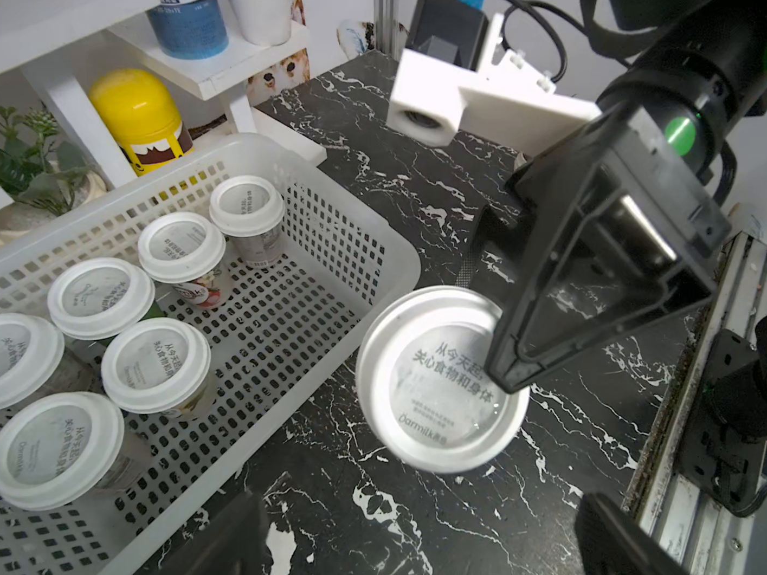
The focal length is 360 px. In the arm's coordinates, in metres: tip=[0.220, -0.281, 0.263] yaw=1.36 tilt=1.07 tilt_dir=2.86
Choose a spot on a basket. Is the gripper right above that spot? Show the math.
Basket: pixel (18, 573)
Going straight down, the gripper lands at: (387, 554)
Error right in the picture ≈ -0.214 m
Error up in the picture ≈ -0.012 m
Picture right, in the arm's axes = (cos(yaw), sin(yaw)) = (cos(1.36), sin(1.36)) = (0.209, 0.978)
Picture up, in the arm's axes = (-sin(yaw), cos(yaw)) = (-0.978, 0.209)
Move = error right × picture right + error up × picture up = -0.214 × (0.209, 0.978) + (-0.012) × (-0.978, 0.209) = (-0.033, -0.212) m
Goal = tip + move = (0.220, -0.281) + (-0.033, -0.212) = (0.187, -0.493) m
Length of the move = √((-0.033)² + (-0.212)²) = 0.215 m
Lined up (within 0.02 m)? 0.215 ≥ 0.02, so no
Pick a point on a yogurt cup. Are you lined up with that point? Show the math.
Yogurt cup: pixel (65, 451)
Going straight down, the gripper lands at: (387, 554)
Error right in the picture ≈ -0.223 m
Error up in the picture ≈ 0.052 m
Picture right, in the arm's axes = (cos(yaw), sin(yaw)) = (cos(1.36), sin(1.36)) = (0.209, 0.978)
Picture up, in the arm's axes = (-sin(yaw), cos(yaw)) = (-0.978, 0.209)
Move = error right × picture right + error up × picture up = -0.223 × (0.209, 0.978) + 0.052 × (-0.978, 0.209) = (-0.097, -0.207) m
Goal = tip + move = (0.220, -0.281) + (-0.097, -0.207) = (0.123, -0.488) m
Length of the move = √((-0.097)² + (-0.207)²) = 0.229 m
Lined up (within 0.02 m)? 0.229 ≥ 0.02, so no
